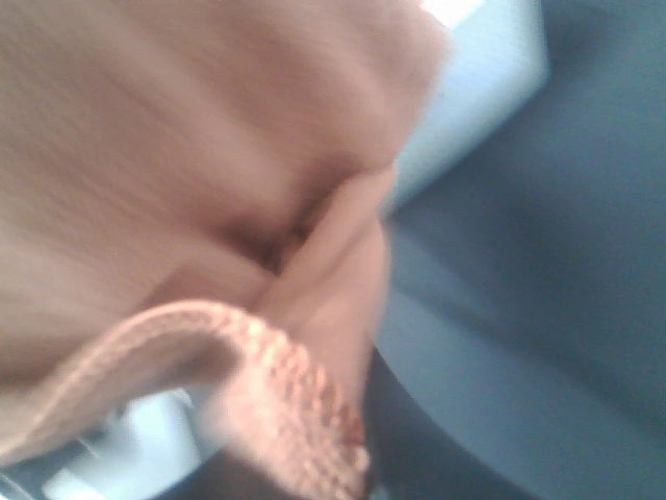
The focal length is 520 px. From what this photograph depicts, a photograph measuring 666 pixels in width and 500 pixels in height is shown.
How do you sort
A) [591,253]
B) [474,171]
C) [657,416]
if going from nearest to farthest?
[657,416], [591,253], [474,171]

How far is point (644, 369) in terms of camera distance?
0.357 m

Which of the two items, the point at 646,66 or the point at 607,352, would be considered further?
the point at 646,66

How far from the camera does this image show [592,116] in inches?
18.44

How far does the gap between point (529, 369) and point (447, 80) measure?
272 millimetres

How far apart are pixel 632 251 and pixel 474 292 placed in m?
0.120

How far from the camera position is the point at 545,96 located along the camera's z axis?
49.9 centimetres

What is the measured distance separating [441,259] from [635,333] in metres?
0.152

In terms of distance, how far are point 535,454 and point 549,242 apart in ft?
0.535

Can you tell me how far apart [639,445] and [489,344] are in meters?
0.112

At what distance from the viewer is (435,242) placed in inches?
18.32

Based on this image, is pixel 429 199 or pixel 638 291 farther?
pixel 429 199

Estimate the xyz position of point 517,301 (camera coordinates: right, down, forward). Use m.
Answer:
(0.145, 0.055, 0.411)

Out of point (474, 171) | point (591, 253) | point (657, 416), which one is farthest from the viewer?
point (474, 171)

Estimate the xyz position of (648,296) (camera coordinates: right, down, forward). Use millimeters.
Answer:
(227, 47, 378)

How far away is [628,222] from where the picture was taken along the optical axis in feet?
1.343

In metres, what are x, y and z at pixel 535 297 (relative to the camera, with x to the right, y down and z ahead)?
(0.157, 0.051, 0.408)

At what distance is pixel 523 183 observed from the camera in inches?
18.14

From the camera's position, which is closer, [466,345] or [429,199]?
[466,345]

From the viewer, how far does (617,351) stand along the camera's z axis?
1.209 ft

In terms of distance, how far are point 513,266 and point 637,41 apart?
0.255 meters

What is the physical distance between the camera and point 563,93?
492mm

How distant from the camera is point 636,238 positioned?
0.401 m
